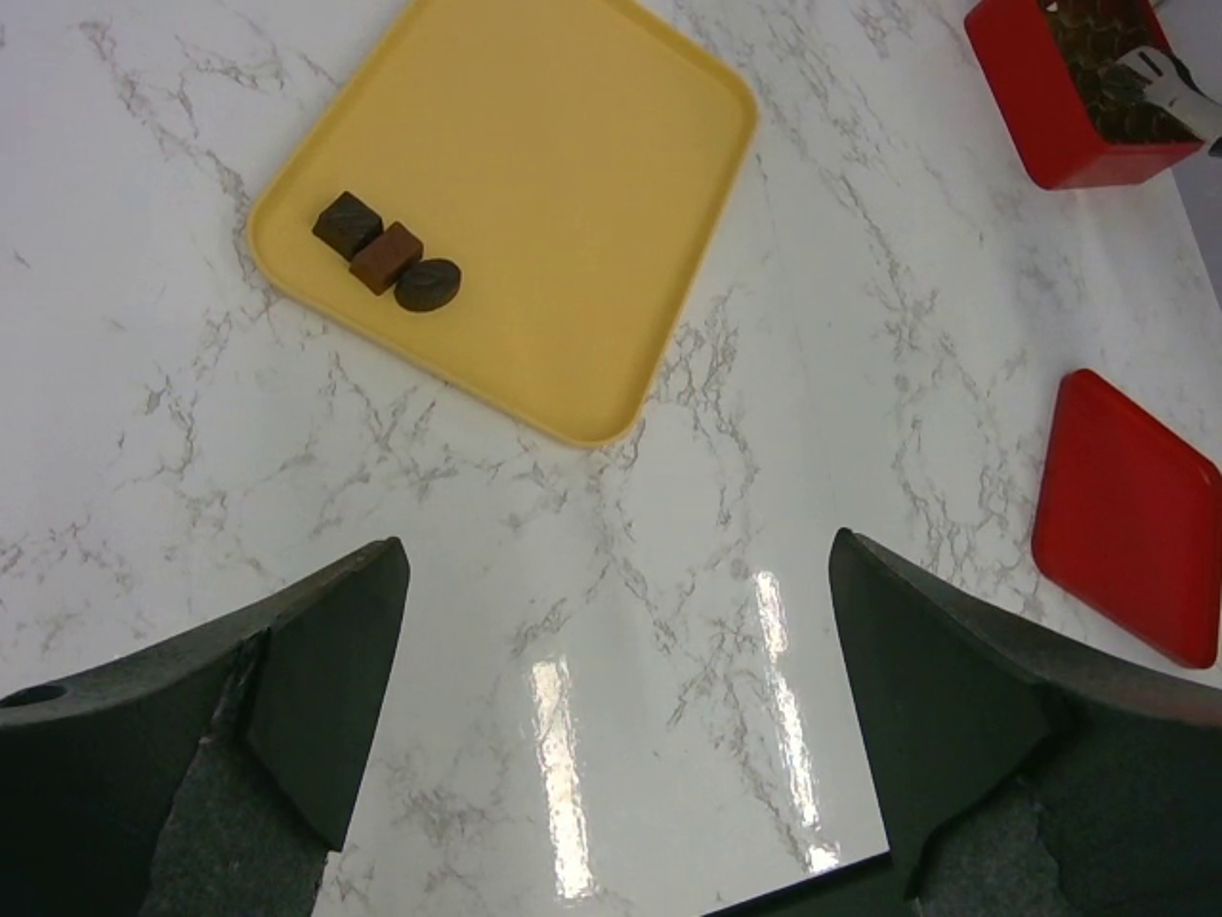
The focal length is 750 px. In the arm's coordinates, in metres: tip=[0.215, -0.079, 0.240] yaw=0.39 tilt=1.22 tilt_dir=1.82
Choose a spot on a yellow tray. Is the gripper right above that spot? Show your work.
Yellow tray: at (558, 144)
Going straight down, the gripper lands at: (434, 642)
Error right in the image ≈ 0.050 m
Error up in the image ≈ 0.296 m
Image right, in the arm's axes = (cos(yaw), sin(yaw)) = (cos(0.39), sin(0.39)) = (0.925, 0.380)
Image up, in the arm's axes = (-sin(yaw), cos(yaw)) = (-0.380, 0.925)
Move = error right · image right + error up · image up = 0.050 · (0.925, 0.380) + 0.296 · (-0.380, 0.925) = (-0.066, 0.293) m
New position = tip + move = (0.215, -0.079) + (-0.066, 0.293) = (0.149, 0.214) m
Length of the move = √((-0.066)² + 0.293²) = 0.300 m
Lined up (within 0.02 m)? 0.300 ≥ 0.02, so no
